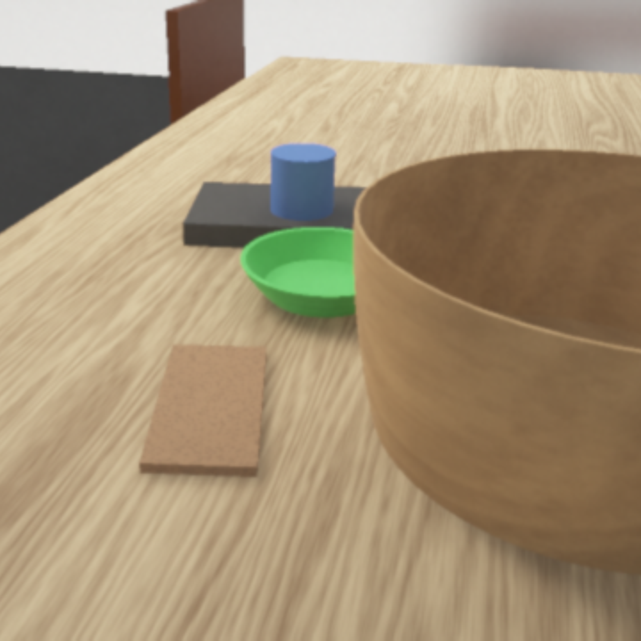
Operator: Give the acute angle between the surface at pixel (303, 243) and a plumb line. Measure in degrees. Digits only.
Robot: 34
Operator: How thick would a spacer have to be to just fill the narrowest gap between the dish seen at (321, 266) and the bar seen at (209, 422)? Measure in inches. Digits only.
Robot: 1
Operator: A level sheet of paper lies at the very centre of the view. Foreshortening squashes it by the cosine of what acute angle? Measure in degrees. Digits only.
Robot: 61
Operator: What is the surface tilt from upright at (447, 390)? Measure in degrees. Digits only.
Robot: 6
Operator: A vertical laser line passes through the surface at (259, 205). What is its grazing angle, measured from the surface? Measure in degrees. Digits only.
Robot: 90
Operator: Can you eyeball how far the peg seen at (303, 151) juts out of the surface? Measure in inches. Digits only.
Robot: 1
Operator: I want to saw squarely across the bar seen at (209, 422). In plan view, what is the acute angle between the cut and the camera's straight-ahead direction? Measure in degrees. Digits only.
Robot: 89
